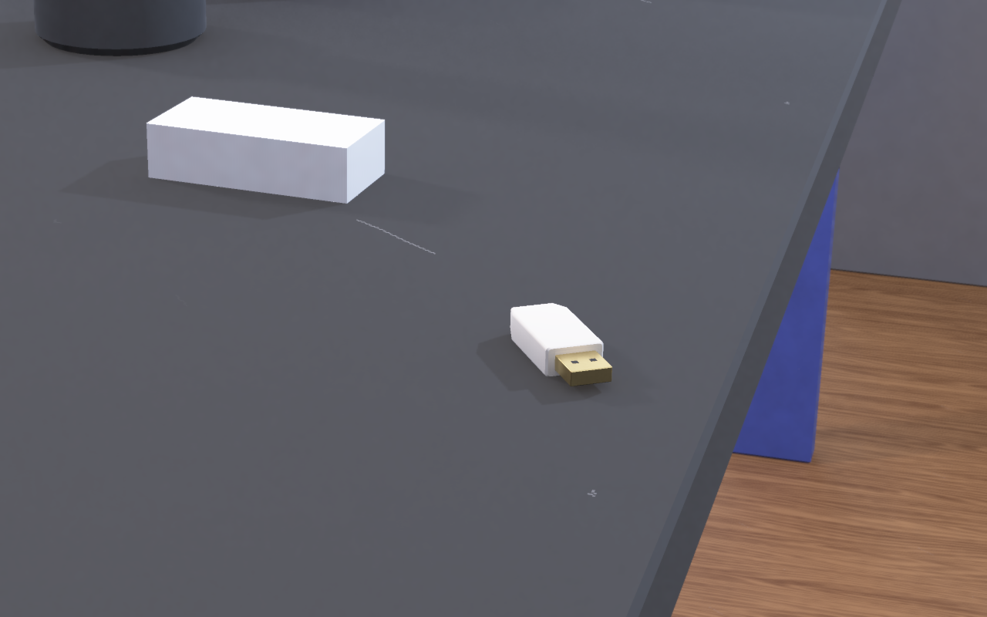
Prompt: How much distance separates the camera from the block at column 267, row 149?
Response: 70.6 centimeters

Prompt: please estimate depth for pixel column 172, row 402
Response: 55.1 centimeters

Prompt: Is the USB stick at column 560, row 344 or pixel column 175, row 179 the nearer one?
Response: the USB stick at column 560, row 344

